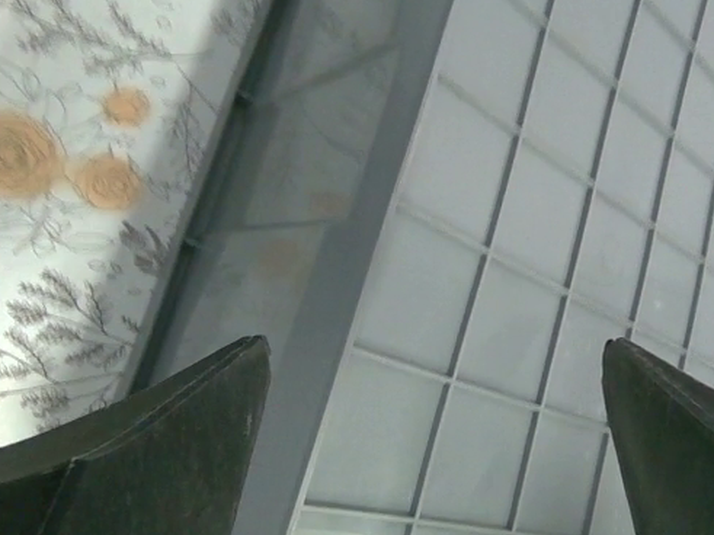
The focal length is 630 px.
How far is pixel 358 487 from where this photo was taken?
205 mm

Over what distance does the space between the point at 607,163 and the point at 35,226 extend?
26.3 centimetres

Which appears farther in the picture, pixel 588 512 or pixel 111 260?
pixel 111 260

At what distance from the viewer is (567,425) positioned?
0.26 m

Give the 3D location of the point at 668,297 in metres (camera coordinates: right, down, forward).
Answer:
(0.158, 0.015, 0.298)

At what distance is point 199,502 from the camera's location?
111 millimetres

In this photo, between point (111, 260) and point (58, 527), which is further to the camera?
point (111, 260)

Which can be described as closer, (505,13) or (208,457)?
(208,457)

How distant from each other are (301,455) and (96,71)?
0.734 feet

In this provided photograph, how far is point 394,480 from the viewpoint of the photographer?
0.21 metres

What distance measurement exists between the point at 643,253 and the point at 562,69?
0.10 metres

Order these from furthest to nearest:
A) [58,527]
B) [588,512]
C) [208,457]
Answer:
[588,512] → [208,457] → [58,527]

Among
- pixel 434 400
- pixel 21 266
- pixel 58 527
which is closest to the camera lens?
pixel 58 527

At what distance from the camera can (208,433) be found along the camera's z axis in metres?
0.12

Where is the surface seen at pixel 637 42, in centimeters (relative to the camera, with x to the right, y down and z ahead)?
(13.3, -10.7, 28.0)

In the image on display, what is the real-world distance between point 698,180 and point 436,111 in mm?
180

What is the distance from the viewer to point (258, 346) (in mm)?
146

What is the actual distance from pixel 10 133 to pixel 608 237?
27.4 cm

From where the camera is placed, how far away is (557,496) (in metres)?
0.26

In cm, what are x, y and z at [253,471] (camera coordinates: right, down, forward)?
(-3.2, 6.5, 20.5)

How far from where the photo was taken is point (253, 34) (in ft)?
1.16

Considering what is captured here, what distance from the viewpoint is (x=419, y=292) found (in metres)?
0.22
